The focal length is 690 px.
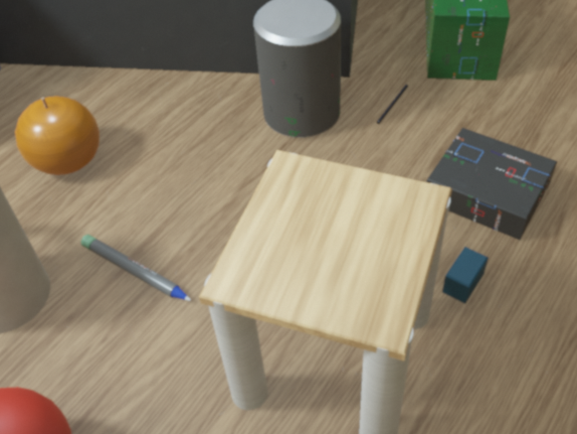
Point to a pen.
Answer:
[133, 267]

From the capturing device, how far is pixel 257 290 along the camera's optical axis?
14.81 inches

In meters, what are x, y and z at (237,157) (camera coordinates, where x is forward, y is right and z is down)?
(0.632, -0.046, -0.054)

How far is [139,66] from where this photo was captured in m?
0.72

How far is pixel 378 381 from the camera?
1.231ft

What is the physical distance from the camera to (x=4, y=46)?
0.73 metres

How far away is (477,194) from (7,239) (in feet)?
1.16

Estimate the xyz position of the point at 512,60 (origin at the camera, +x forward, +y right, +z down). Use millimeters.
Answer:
(703, 231, -161)

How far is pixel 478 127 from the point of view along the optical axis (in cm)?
64.1

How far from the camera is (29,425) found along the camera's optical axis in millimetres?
402

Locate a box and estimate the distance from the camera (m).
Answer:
(493, 181), 0.557 m

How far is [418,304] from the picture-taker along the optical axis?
0.36 m

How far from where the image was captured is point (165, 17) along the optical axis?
673 mm

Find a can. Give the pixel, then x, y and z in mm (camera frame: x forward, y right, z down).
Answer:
[299,64], at (576, 9, -127)

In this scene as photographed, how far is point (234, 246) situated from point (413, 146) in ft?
0.94

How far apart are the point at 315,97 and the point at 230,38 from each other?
132 millimetres

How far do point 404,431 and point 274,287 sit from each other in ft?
0.51
